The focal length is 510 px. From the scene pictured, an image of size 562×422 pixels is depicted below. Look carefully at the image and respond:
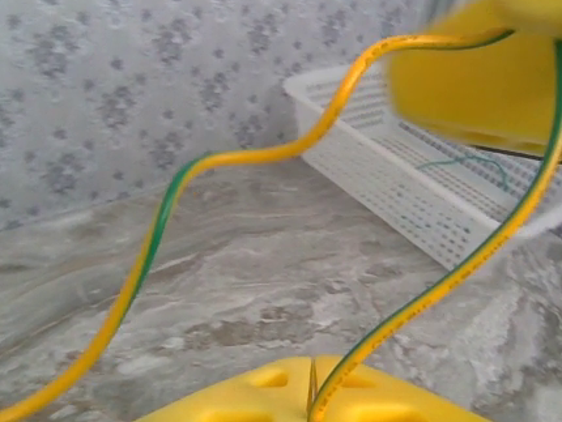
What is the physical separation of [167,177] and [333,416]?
57.1cm

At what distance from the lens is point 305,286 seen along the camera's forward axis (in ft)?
1.645

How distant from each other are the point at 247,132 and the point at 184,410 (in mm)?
603

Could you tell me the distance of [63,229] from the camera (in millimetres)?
512

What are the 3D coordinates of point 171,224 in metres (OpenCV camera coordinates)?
(-0.114, 0.013, 0.544)

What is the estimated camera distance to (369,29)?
0.697 metres

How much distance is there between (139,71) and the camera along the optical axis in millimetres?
514

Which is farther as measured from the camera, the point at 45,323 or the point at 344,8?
the point at 344,8

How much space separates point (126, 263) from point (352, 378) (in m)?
0.435

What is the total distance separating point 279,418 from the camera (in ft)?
0.230

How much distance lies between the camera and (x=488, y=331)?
1.616 ft

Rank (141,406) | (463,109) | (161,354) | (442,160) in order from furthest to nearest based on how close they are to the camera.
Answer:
(442,160) > (161,354) > (141,406) > (463,109)

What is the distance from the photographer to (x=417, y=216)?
54.1 cm

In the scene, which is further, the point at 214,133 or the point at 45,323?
the point at 214,133

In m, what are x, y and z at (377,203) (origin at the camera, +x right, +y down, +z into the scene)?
(0.112, -0.009, 0.591)

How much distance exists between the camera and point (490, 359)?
464 mm

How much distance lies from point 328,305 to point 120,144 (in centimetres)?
27.5

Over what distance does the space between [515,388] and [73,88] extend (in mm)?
483

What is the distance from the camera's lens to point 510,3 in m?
0.057

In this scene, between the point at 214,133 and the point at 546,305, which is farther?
the point at 214,133

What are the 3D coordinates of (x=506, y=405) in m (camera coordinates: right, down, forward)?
(0.190, 0.164, 0.427)

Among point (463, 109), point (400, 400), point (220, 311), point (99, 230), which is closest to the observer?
point (400, 400)

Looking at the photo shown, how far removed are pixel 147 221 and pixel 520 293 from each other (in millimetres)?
406
